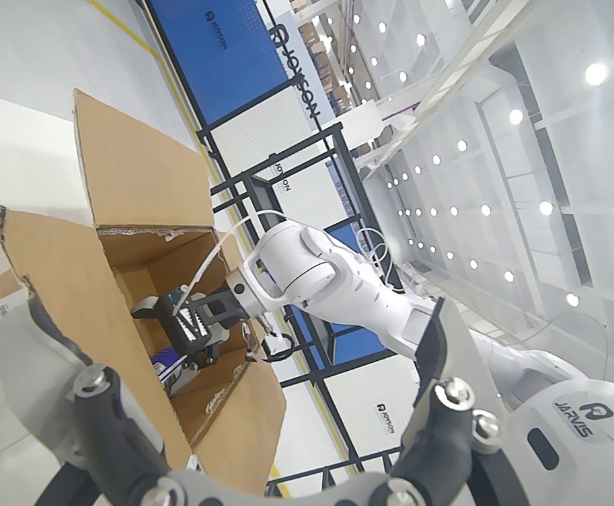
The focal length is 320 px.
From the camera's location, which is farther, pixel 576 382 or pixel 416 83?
pixel 416 83

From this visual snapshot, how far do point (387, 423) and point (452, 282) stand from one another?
372.8 centimetres

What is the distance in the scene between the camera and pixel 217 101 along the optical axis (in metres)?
3.231

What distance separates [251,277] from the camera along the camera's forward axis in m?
0.419

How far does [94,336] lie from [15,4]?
2.157 metres

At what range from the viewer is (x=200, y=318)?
34.1cm

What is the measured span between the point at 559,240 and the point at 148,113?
538.7 centimetres

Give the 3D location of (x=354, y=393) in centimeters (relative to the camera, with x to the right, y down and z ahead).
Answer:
(51.5, 151.6, 338.5)

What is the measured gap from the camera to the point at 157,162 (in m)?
0.401

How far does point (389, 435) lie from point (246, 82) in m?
3.930

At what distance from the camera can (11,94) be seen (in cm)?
121.6

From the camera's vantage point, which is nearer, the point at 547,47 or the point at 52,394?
the point at 52,394

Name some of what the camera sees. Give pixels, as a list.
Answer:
- box (137, 263)

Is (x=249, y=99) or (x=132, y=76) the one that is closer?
(x=132, y=76)

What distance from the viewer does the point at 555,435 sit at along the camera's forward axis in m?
0.389

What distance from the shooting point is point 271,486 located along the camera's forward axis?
1689mm

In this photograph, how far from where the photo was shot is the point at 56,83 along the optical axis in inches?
59.55

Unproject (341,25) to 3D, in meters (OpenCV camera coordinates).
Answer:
(0.574, -3.755, 5.656)
